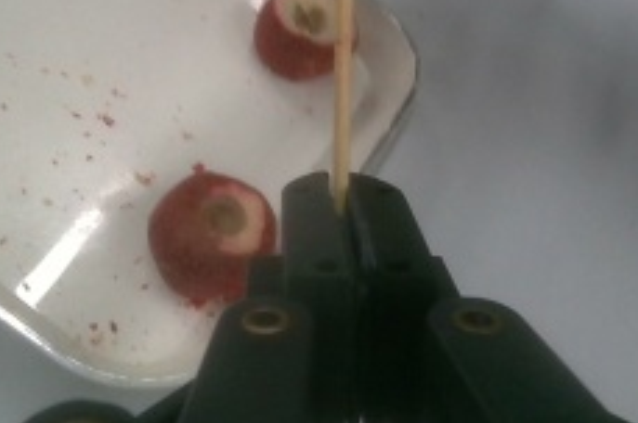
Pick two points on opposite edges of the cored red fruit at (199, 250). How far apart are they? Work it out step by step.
True size ~ 2.9 cm
Edge pixels: (174, 288), (245, 184)
Size in pixels = sqrt((245 - 174)**2 + (288 - 184)**2) = 126 px
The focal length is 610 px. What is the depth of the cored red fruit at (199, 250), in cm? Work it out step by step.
Depth = focal length * true size / size in pixels = 610 * 2.9 / 126 = 14.0 cm
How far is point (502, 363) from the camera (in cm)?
6.2
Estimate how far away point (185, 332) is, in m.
0.142
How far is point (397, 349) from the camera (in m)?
0.078
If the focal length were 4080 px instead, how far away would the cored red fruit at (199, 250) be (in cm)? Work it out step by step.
Depth = focal length * true size / size in pixels = 4080 * 2.9 / 126 = 93.9 cm
